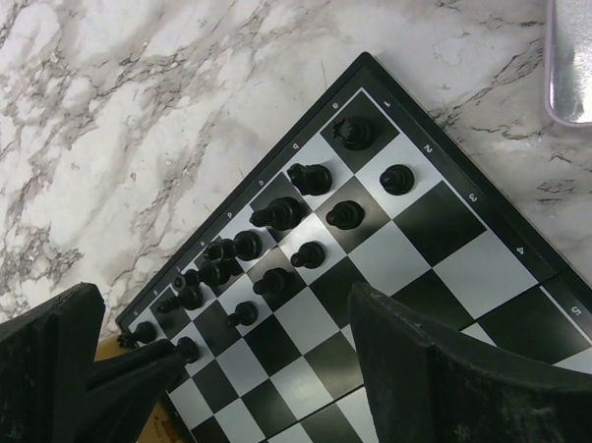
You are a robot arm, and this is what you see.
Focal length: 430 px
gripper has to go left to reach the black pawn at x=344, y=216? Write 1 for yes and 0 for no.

0

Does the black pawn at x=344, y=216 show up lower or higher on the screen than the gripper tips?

higher

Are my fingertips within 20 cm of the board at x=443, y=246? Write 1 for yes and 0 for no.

1

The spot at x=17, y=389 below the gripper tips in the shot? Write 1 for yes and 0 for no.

1

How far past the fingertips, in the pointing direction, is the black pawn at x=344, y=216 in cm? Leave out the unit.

7.5

